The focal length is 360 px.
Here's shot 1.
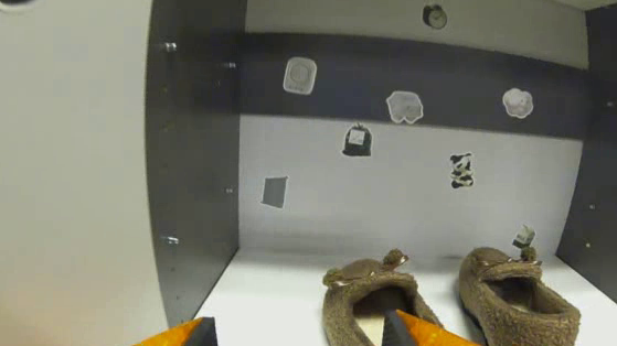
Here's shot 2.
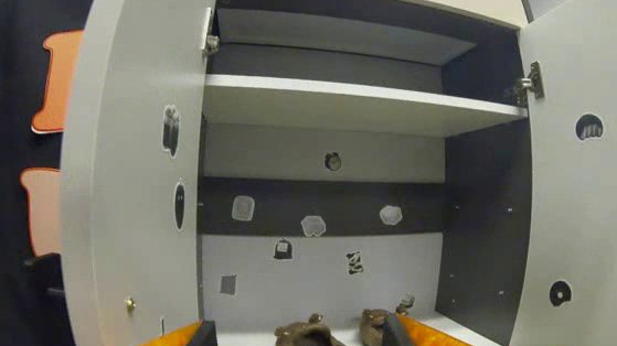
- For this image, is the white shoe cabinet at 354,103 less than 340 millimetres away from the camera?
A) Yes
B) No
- B) No
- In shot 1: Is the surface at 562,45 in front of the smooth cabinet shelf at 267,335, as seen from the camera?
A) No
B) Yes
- A) No
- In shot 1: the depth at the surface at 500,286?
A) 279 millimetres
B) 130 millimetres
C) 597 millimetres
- A) 279 millimetres
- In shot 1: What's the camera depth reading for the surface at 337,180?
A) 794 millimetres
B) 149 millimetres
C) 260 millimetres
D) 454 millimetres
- D) 454 millimetres
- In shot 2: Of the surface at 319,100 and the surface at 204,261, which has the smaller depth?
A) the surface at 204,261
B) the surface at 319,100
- B) the surface at 319,100
